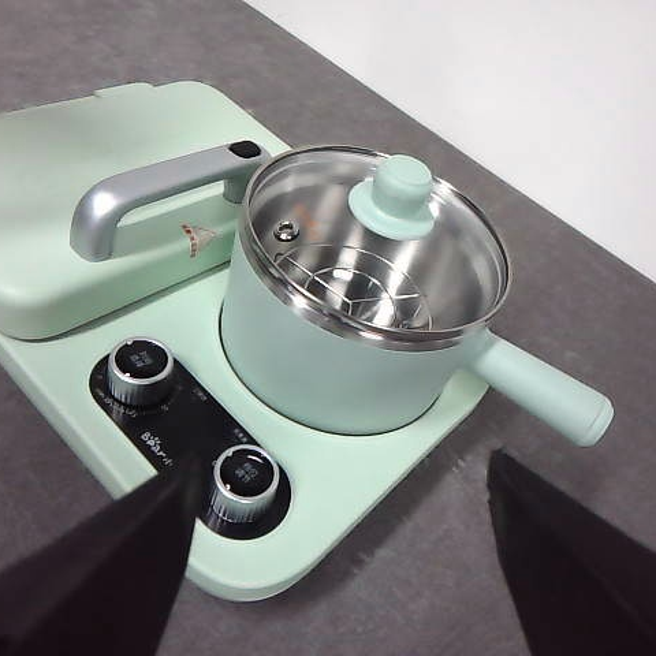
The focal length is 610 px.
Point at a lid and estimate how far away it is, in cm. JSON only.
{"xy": [394, 274], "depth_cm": 38.4}
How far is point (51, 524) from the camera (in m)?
0.33
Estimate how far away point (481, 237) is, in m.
0.36
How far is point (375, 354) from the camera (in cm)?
30.3
